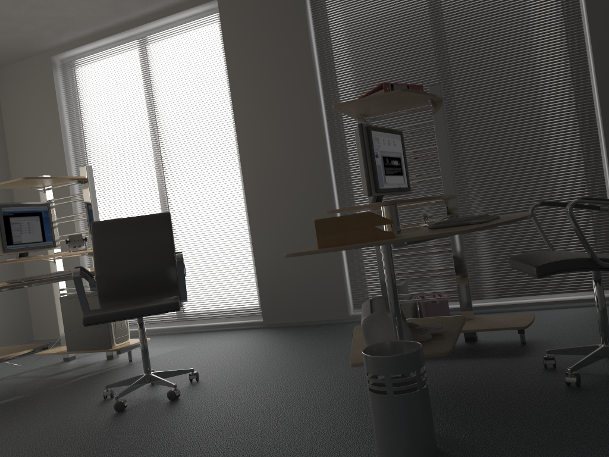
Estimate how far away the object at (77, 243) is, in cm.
416.9
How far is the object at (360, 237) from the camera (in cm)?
219.3
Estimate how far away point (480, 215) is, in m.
3.012
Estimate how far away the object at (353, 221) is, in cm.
219.3
